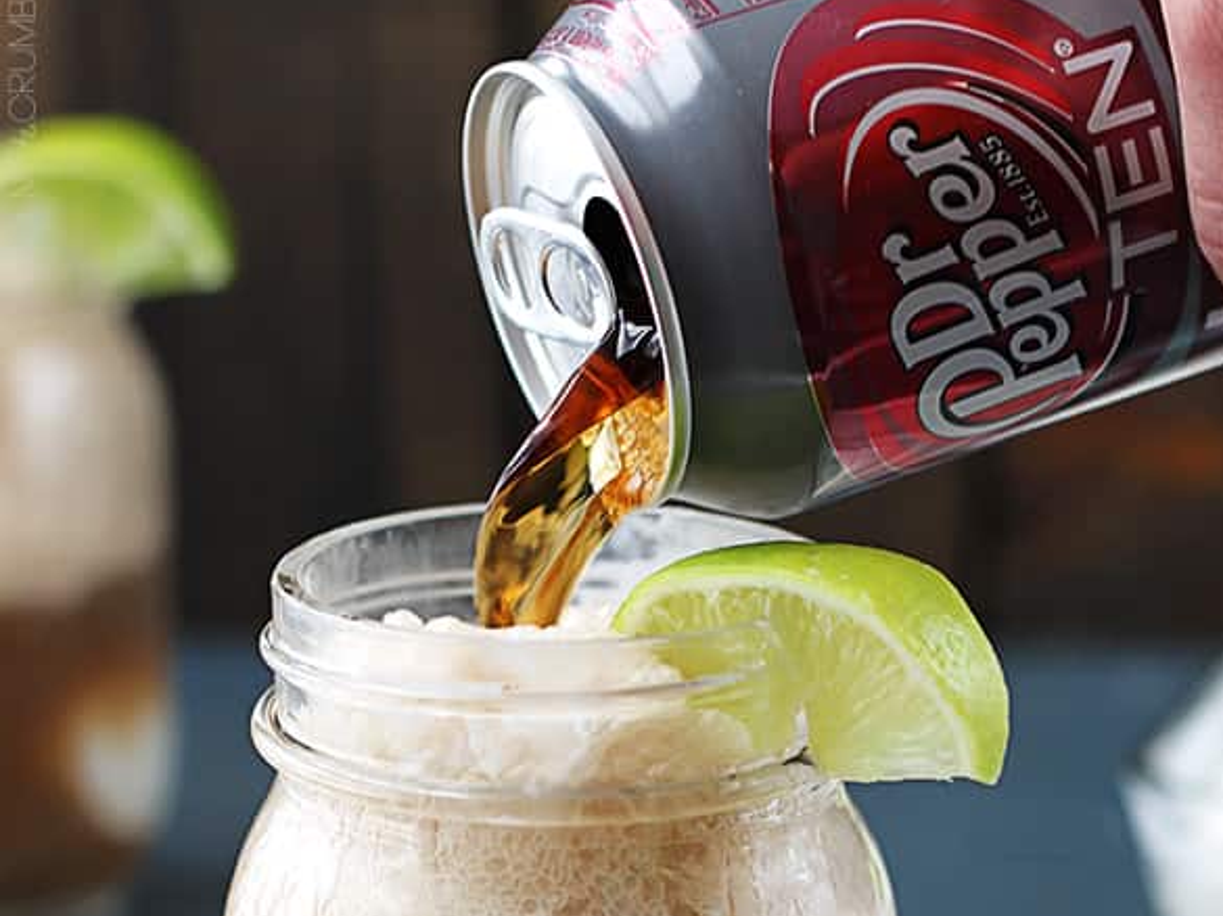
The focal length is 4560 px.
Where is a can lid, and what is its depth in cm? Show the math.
Pixel: (559, 235)
Opposite edges: (500, 65), (665, 492)
Apparent size = sqrt((665 - 500)^2 + (492 - 65)^2) = 458 px
True size: about 5.3 cm
Depth = focal length * true size / apparent size = 4560 * 5.3 / 458 = 52.8 cm
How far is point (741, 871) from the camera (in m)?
0.535
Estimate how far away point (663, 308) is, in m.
0.506
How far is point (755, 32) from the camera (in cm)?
51.1
